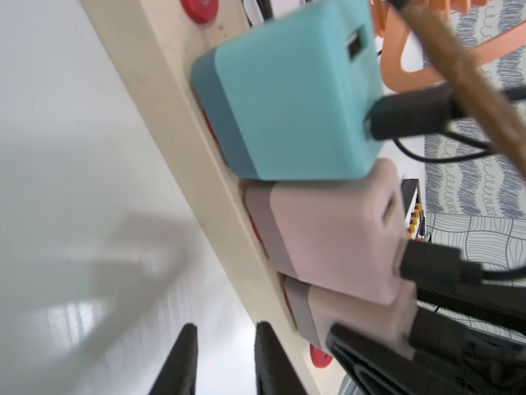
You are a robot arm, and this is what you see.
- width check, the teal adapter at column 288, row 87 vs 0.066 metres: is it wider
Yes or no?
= No
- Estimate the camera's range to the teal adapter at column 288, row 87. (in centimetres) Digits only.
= 6.4
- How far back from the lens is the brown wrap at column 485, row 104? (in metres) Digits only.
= 0.051
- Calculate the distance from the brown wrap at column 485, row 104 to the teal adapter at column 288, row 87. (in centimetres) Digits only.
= 3.7
